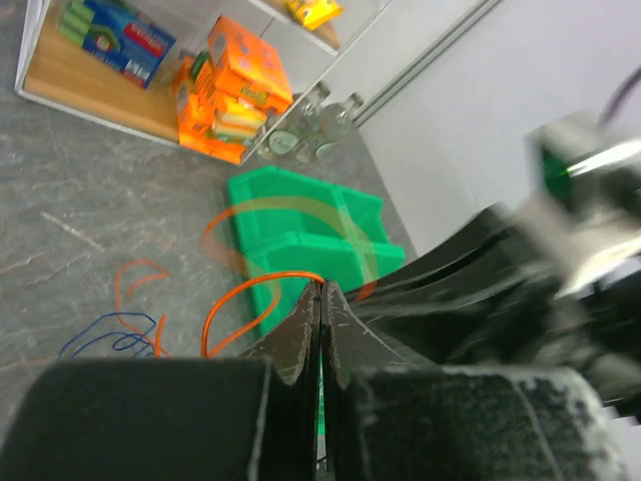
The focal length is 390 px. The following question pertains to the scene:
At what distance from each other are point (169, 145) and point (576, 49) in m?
0.798

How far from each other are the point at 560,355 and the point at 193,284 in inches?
15.82

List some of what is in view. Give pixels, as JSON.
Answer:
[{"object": "thin orange cable", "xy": [227, 297]}]

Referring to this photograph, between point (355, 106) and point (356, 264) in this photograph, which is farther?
point (355, 106)

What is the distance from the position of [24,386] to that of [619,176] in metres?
0.432

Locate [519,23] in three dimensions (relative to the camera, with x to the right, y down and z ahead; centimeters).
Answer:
(42.2, -47.7, 85.1)

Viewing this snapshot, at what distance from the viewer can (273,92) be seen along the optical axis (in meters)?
0.542

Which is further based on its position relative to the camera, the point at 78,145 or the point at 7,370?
the point at 78,145

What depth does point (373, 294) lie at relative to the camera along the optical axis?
206 mm

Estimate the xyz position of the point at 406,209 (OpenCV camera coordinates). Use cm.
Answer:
(20.4, -8.1, 101.2)

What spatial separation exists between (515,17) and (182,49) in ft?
2.332

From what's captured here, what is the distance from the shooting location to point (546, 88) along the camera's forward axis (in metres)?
0.813

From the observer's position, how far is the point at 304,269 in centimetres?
62.4

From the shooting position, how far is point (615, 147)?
0.509 feet

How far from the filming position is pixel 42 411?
0.103 ft

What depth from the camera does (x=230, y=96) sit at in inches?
21.49

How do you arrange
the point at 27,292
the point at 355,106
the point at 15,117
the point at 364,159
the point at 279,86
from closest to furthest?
the point at 27,292, the point at 15,117, the point at 279,86, the point at 355,106, the point at 364,159

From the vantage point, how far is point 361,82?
3.278 ft
